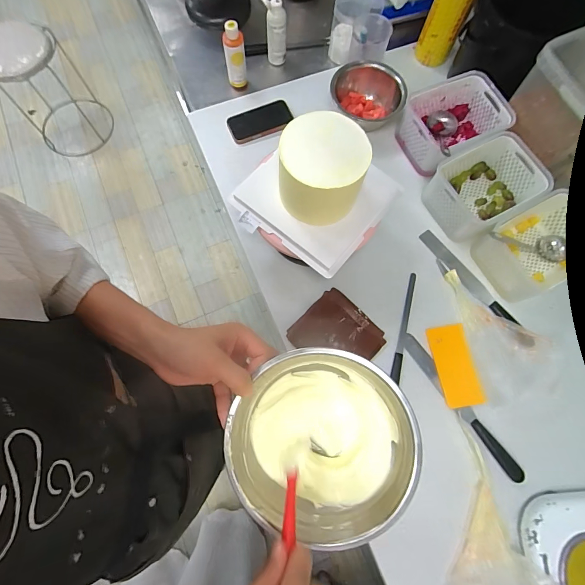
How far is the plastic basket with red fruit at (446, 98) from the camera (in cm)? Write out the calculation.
Opposite edges: (401, 148), (498, 90)
Real size ~ 25.5 cm
Apparent size = sqrt((498 - 401)**2 + (148 - 90)**2) = 113 px
Focal length ~ 330 px
Distance from the camera = focal length * real size / apparent size = 330 * 25.5 / 113 = 74.5 cm
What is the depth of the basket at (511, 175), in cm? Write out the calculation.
Opposite edges: (433, 218), (535, 157)
Real size ~ 25.3 cm
Apparent size = sqrt((535 - 433)**2 + (218 - 157)**2) = 119 px
Distance from the camera = focal length * real size / apparent size = 330 * 25.3 / 119 = 70.2 cm
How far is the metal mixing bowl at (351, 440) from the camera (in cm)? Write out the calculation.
Opposite edges: (322, 347), (322, 550)
Real size ~ 21.5 cm
Apparent size = 550 - 347 = 203 px
Distance from the camera = focal length * real size / apparent size = 330 * 21.5 / 203 = 35.0 cm
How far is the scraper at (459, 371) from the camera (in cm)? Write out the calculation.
Opposite edges: (442, 326), (468, 407)
Real size ~ 16.8 cm
Apparent size = sqrt((468 - 442)**2 + (407 - 326)**2) = 85 px
Distance from the camera = focal length * real size / apparent size = 330 * 16.8 / 85 = 65.2 cm
